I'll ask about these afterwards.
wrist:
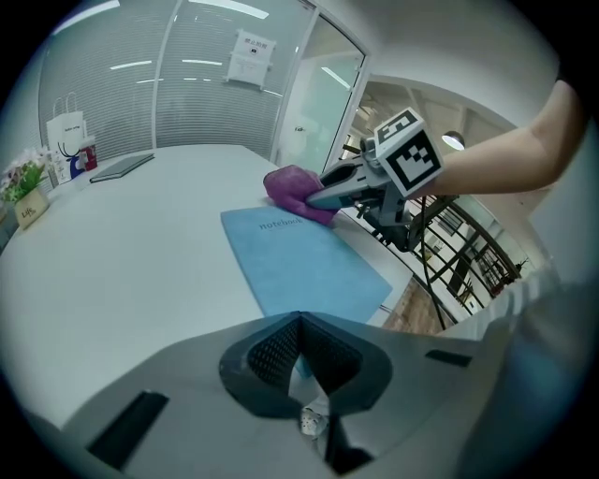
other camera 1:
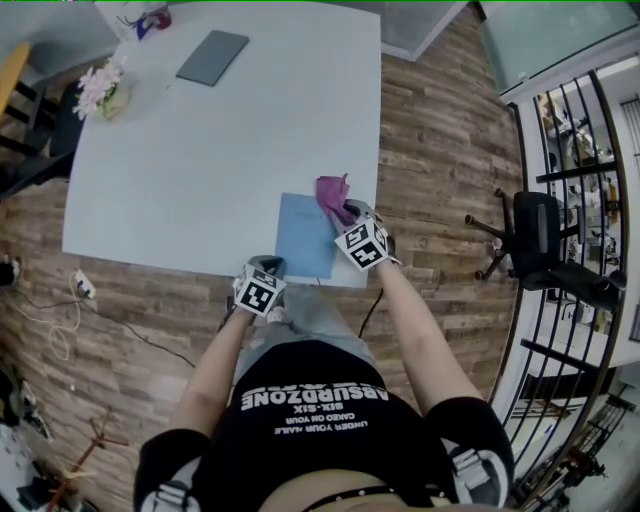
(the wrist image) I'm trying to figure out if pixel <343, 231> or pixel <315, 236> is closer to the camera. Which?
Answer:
pixel <315, 236>
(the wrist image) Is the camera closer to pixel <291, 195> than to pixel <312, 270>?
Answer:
no
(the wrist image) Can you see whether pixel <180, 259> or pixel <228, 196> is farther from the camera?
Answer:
pixel <228, 196>
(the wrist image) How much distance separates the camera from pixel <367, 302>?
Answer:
13.9 cm
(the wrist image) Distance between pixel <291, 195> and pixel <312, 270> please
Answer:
12.7 cm
